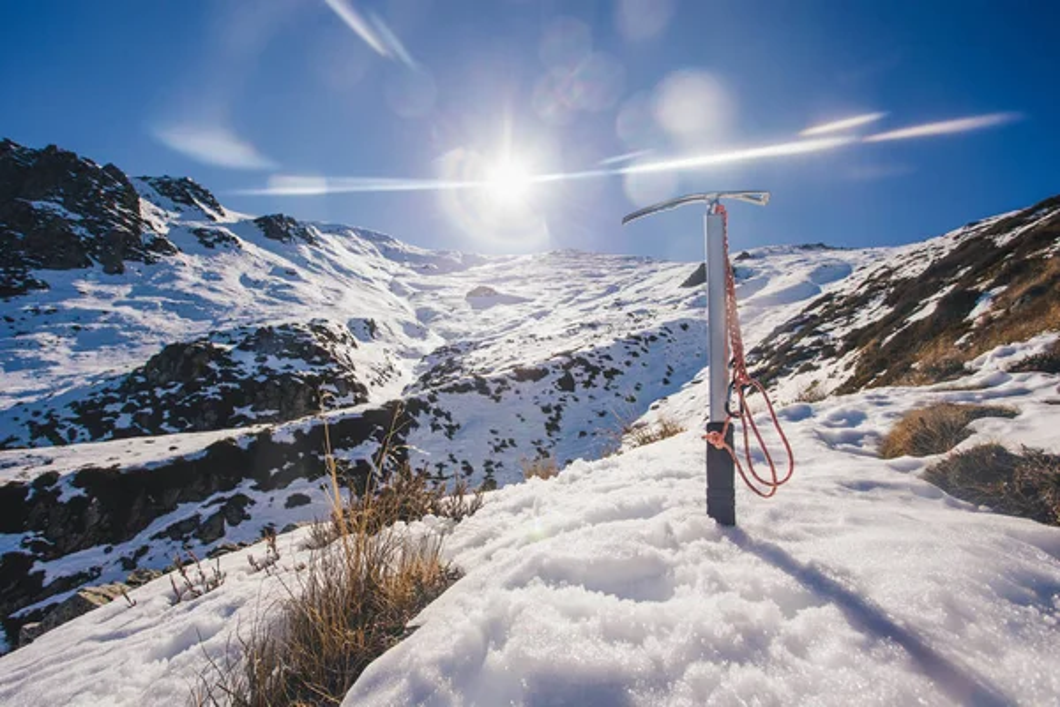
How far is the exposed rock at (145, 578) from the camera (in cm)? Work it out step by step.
Endpoints: (124, 584), (160, 570)
Physical size ≈ 40.7 cm
Apparent size = √((160 - 124)² + (584 - 570)²) = 39 px
Focal length ≈ 440 px
Depth = focal length × physical size / apparent size = 440 × 40.7 / 39 = 459.2 cm
